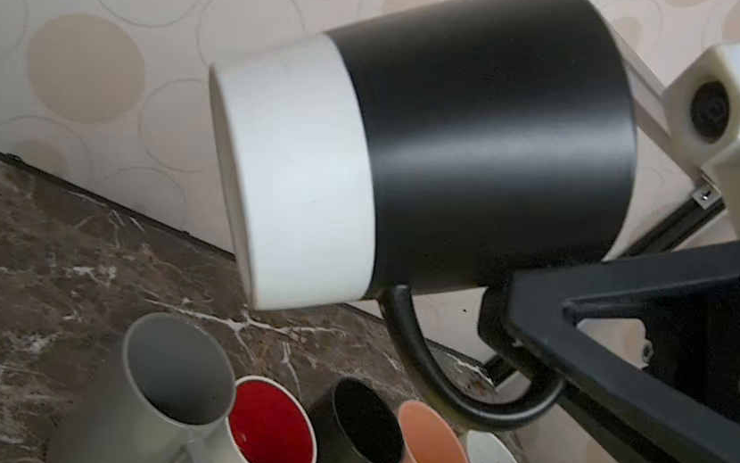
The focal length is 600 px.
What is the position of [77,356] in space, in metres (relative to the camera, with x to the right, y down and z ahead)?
(-0.232, 0.092, 0.454)

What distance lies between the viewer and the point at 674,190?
34.70 inches

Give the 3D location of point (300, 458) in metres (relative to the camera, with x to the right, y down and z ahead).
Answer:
(-0.056, 0.164, 0.457)

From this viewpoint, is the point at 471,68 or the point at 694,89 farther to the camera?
the point at 694,89

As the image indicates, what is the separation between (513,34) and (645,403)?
95 mm

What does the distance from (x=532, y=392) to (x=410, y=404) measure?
417mm

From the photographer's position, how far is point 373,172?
0.147 m

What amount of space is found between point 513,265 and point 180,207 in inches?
22.35

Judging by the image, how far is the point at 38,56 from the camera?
1.734 feet

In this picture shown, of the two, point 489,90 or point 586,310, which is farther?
point 586,310

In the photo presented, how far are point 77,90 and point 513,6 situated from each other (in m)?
0.511

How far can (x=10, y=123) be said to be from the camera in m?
0.555

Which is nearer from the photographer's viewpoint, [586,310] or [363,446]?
[586,310]

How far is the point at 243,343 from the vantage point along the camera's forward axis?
0.604 m

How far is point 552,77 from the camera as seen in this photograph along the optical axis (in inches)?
6.17

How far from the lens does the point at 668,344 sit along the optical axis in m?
0.197

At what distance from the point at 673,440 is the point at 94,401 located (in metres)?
0.312

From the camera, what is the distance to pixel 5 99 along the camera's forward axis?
54.0cm

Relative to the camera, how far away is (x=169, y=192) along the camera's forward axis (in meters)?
0.657

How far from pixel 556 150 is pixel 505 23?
1.37 inches

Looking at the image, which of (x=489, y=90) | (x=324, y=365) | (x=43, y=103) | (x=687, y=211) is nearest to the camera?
(x=489, y=90)

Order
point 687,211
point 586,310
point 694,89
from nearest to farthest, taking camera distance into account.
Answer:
point 586,310
point 694,89
point 687,211

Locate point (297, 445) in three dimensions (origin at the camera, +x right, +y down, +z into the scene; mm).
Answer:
(-59, 158, 467)
